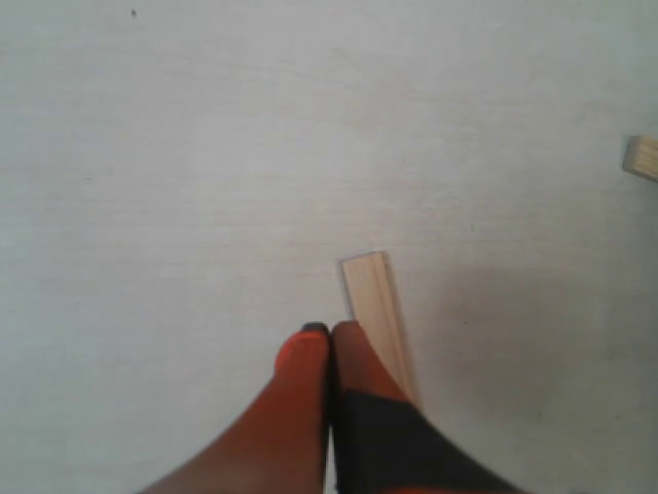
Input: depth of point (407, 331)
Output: About 22.8 cm.
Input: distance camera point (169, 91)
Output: Close to 20.1 cm.
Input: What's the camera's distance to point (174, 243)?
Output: Roughly 20.0 cm from the viewpoint.
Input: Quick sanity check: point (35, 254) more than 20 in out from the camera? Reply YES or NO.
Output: NO.
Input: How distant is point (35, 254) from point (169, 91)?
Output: Approximately 7.9 cm.
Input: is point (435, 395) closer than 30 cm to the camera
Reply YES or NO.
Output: YES.
